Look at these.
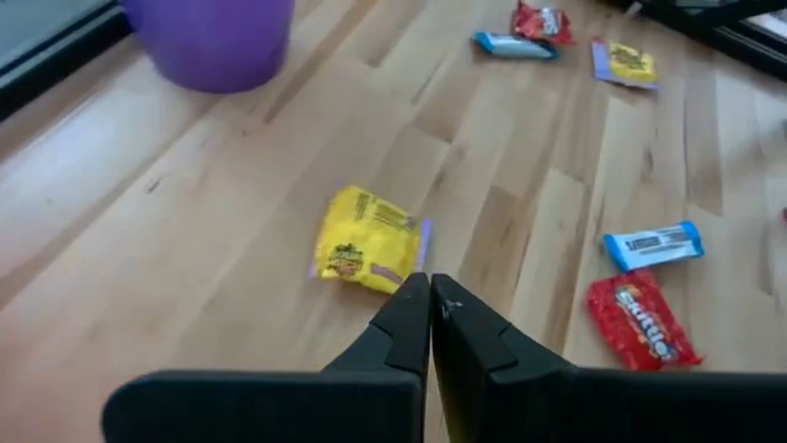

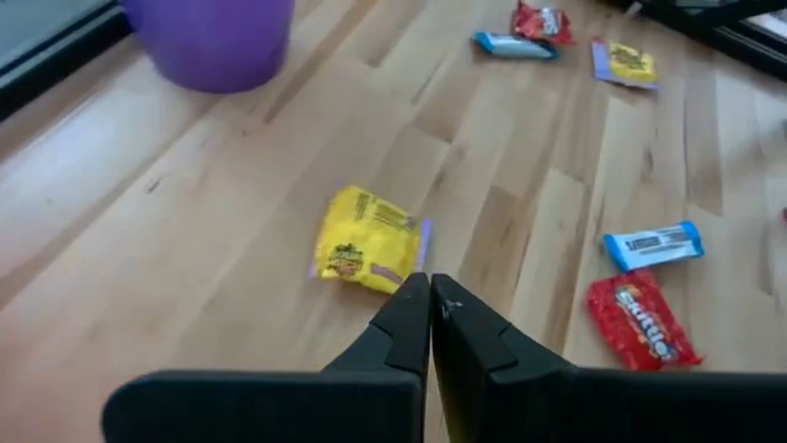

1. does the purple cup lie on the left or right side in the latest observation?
left
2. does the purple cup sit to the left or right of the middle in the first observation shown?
left
